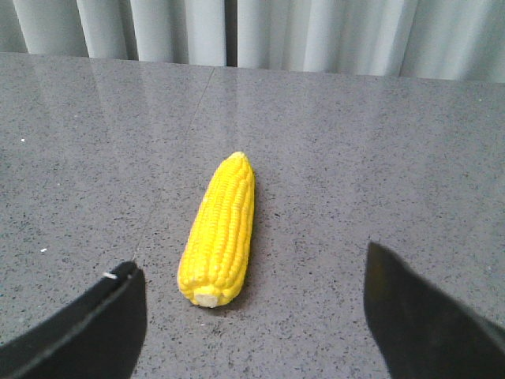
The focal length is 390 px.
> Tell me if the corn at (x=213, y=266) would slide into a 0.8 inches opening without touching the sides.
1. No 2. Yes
1.
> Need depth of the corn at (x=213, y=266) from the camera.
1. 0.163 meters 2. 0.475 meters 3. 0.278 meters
3.
